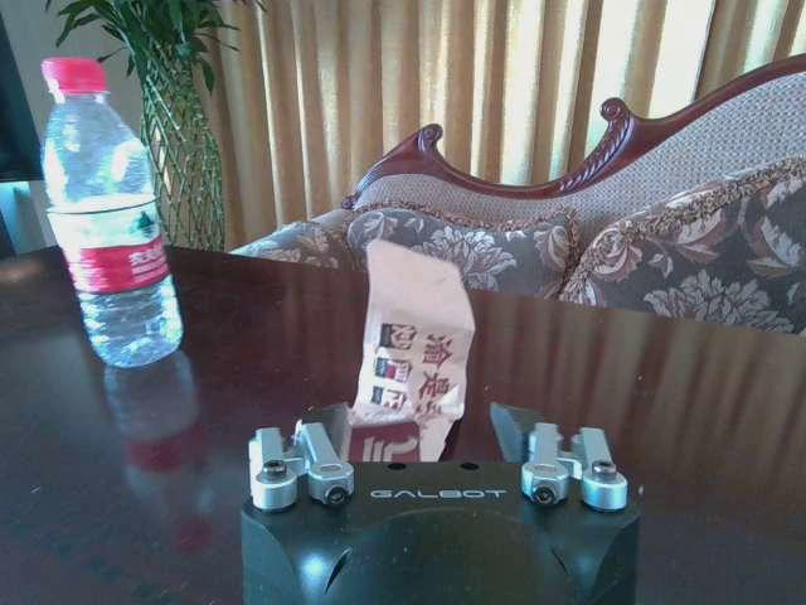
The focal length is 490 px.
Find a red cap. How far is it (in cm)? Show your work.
Pixel: (68, 74)
Edge pixels: (74, 58), (74, 92)
Apparent span = 92 − 58 = 34 px
Actual span ≈ 2.0 cm
Depth = focal length × actual span / apparent span = 490 × 2.0 / 34 = 28.8 cm
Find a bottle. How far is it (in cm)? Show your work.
Pixel: (102, 213)
Edge pixels: (73, 58), (134, 365)
Apparent span = √((134 − 73)² + (365 − 58)²) = 313 px
Actual span ≈ 20.7 cm
Depth = focal length × actual span / apparent span = 490 × 20.7 / 313 = 32.4 cm
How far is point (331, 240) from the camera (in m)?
1.55
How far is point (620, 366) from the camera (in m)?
0.35
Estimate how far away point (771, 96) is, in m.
1.24
